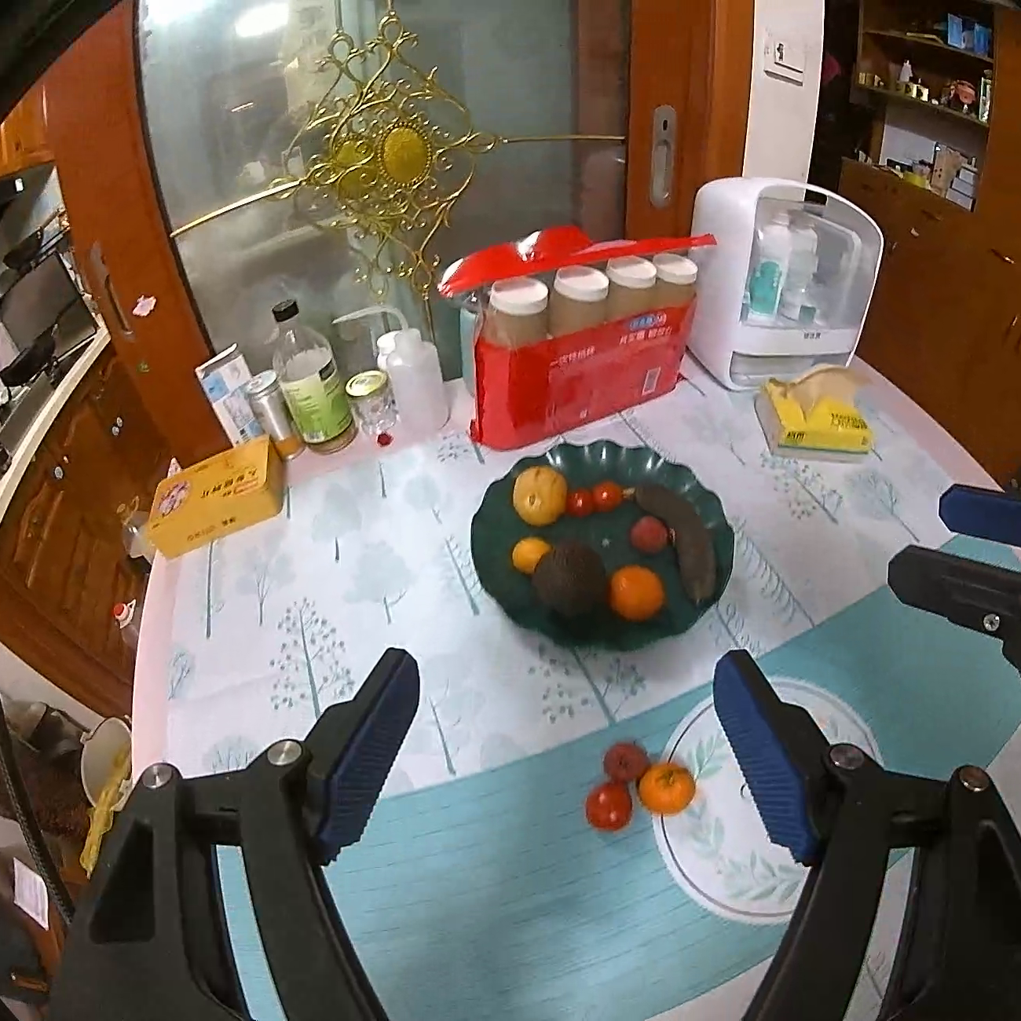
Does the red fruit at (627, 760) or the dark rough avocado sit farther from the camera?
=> The dark rough avocado
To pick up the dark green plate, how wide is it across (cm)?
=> Roughly 24 centimeters
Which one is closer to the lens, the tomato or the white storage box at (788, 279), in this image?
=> The tomato
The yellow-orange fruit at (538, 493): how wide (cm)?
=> Roughly 5 centimeters
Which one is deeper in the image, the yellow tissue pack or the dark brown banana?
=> The yellow tissue pack
